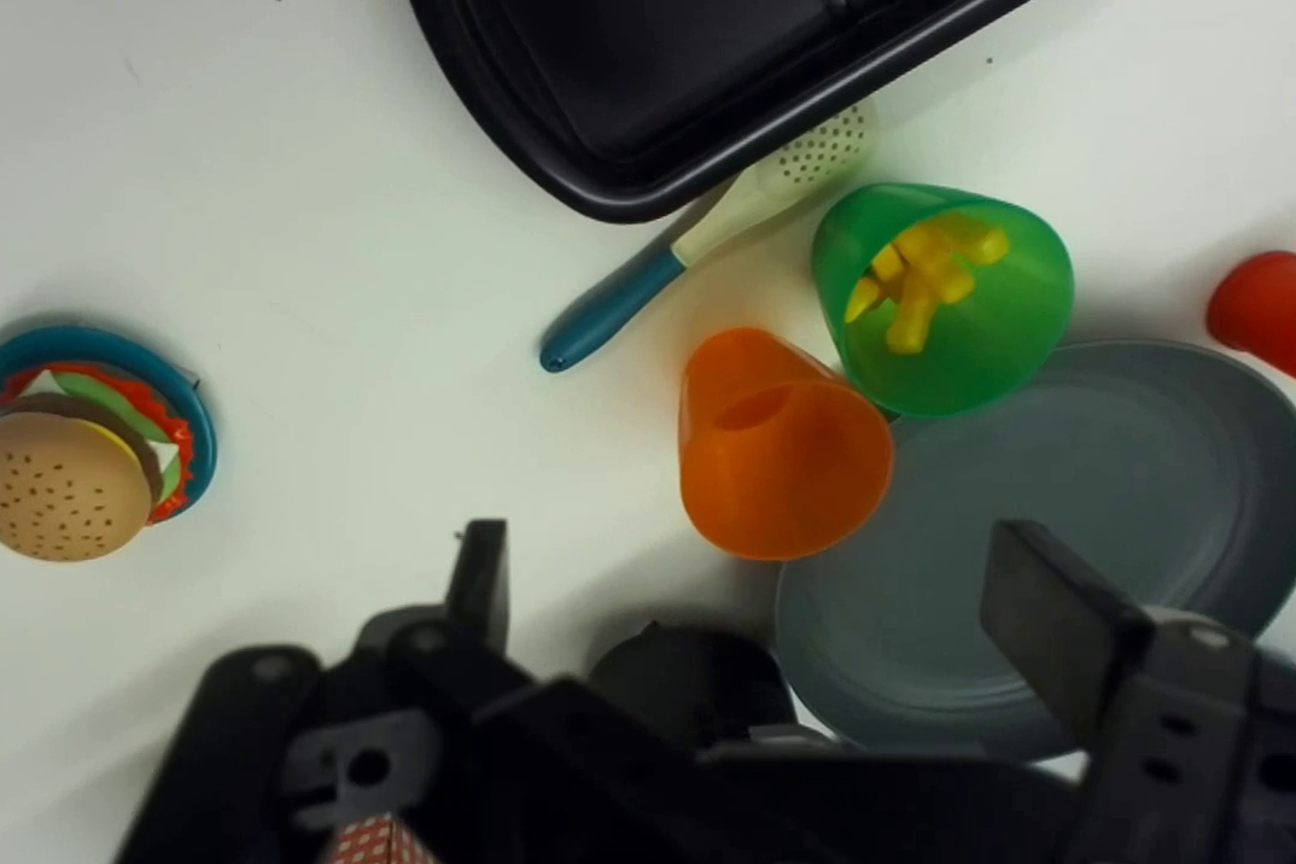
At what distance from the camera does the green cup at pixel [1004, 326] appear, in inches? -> About 12.7in.
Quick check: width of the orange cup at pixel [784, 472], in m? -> Best guess: 0.078m.
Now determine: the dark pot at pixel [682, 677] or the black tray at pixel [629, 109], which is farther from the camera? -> The dark pot is further.
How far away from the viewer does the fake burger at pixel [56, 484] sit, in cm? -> About 32.4cm.
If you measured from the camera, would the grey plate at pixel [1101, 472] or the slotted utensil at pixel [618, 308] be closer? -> It looks like the slotted utensil is nearer.
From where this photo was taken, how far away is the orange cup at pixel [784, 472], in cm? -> The orange cup at pixel [784, 472] sits about 37.7cm away.
